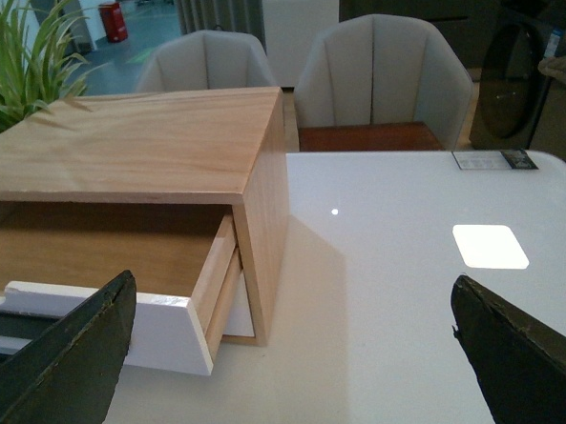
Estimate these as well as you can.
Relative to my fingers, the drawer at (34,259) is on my left.
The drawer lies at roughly 403 millimeters from the camera.
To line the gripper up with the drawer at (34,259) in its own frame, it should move 250 millimeters left and 186 millimeters down.
